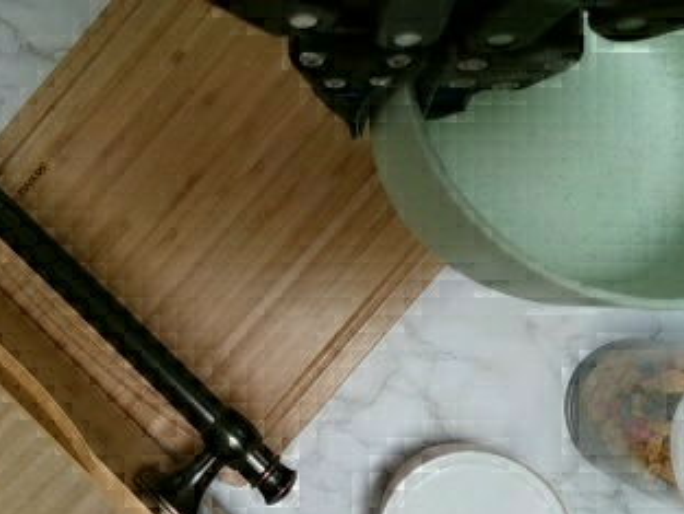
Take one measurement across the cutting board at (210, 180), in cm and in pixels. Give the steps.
Physical size ≈ 30.2 cm
Edges: (74, 49), (376, 341)
Size in the image = √((376 − 74)² + (341 − 49)²) = 420 px
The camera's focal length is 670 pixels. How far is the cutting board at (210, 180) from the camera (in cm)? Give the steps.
Distance = focal length × physical size / size in the image = 670 × 30.2 / 420 = 48.2 cm
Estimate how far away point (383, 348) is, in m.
0.479
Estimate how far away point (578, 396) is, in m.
0.465
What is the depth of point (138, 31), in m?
0.489
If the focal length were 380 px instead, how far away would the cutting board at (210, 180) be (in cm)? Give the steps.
Distance = focal length × physical size / size in the image = 380 × 30.2 / 420 = 27.3 cm
